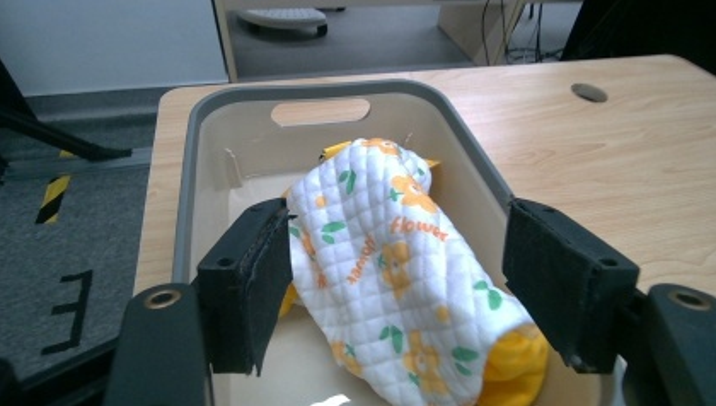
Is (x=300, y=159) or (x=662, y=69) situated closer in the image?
(x=300, y=159)

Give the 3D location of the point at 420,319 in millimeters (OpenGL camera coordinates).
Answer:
(30, -56, -176)

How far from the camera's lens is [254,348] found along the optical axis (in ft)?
0.24

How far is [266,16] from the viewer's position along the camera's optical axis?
5.317 ft

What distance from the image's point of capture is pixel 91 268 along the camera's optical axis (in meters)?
0.93

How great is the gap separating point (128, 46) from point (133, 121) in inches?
9.90

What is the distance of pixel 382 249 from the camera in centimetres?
19.7

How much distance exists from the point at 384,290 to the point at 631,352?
14.1cm

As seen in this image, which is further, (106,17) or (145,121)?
(145,121)

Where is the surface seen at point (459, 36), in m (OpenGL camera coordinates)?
(0.481, 0.789, -1.742)

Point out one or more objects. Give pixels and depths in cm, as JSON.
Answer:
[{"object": "grey plastic basket", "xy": [188, 152], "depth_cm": 23.0}]

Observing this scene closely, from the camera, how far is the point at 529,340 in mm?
148

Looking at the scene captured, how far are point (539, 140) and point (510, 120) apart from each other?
0.143 ft

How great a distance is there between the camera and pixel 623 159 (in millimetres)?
409

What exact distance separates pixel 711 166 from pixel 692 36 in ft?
2.91

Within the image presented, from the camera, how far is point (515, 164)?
0.39 metres

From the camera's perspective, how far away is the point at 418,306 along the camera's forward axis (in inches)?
6.87

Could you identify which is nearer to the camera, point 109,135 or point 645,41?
point 645,41
